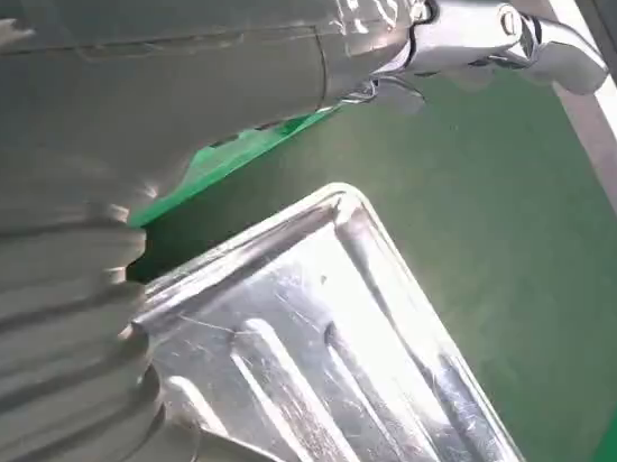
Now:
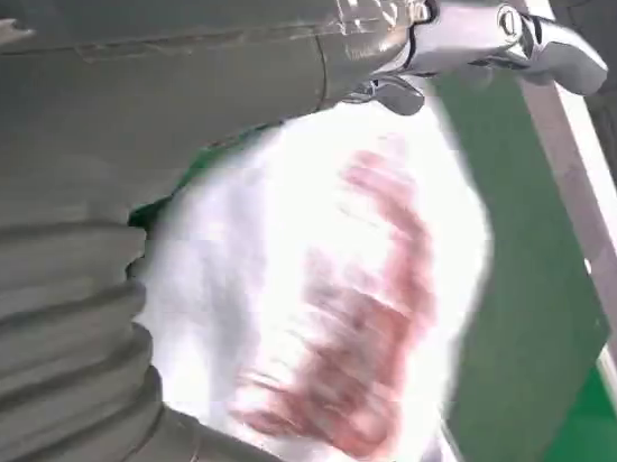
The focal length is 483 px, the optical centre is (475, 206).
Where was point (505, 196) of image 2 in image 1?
[537, 178]
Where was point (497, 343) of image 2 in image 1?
[543, 327]
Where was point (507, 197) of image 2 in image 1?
[540, 179]
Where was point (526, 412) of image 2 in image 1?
[580, 396]
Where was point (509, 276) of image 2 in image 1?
[549, 258]
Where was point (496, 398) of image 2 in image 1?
[546, 383]
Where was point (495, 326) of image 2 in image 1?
[539, 310]
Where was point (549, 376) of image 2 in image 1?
[600, 358]
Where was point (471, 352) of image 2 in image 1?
[516, 337]
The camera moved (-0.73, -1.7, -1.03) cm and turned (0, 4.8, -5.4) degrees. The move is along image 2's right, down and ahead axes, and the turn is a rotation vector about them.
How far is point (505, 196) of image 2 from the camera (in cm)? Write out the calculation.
In image 1: (537, 178)
Lens distortion: small
Corrected for the turn = (537, 178) rotated by (0, -4.8, 5.4) degrees = (499, 182)
Disparity in y = 182 - 196 = -14 px
Pixels from centre = 182 - 206 = -24 px
Depth = (focal length * move down - pixels from centre * move ahead) / disparity = (483 * (-1.7) - (-24) * (-1.03)) / (-14) = (-821.1 - 24.72) / (-14) = -845.82 / (-14) = 60.4 cm
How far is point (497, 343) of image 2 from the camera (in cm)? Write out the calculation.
In image 1: (543, 327)
Lens distortion: small
Corrected for the turn = (543, 327) rotated by (0, -4.8, 5.4) degrees = (491, 330)
Disparity in y = 330 - 343 = -13 px
Pixels from centre = 330 - 206 = 124 px
Depth = (focal length * move down - pixels from centre * move ahead) / disparity = (483 * (-1.7) - 124 * (-1.03)) / (-13) = (-821.1 - (-127.72)) / (-13) = -693.38 / (-13) = 53.3 cm
